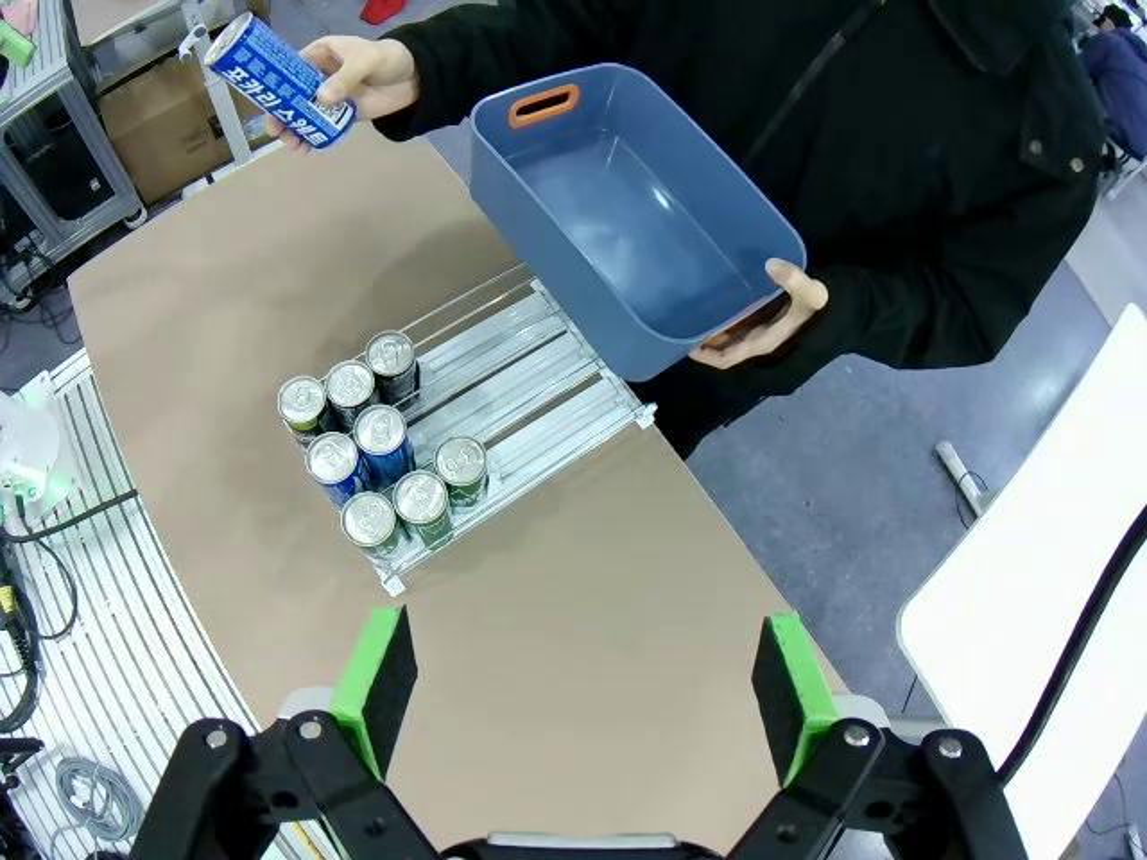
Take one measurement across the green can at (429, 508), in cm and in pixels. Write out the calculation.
True span ≈ 4.8 cm
Endpoints: (399, 512), (449, 506)
Span in pixels = √((449 - 399)² + (512 - 506)²) = 50 px
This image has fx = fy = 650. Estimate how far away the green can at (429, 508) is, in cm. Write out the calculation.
Distance = focal length × true span / span in pixels = 650 × 4.8 / 50 = 62.4 cm
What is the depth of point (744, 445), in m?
1.832
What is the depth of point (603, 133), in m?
0.623
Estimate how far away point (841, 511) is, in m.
1.816
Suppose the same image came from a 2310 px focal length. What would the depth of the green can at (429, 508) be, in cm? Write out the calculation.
Distance = focal length × true span / span in pixels = 2310 × 4.8 / 50 = 221.8 cm
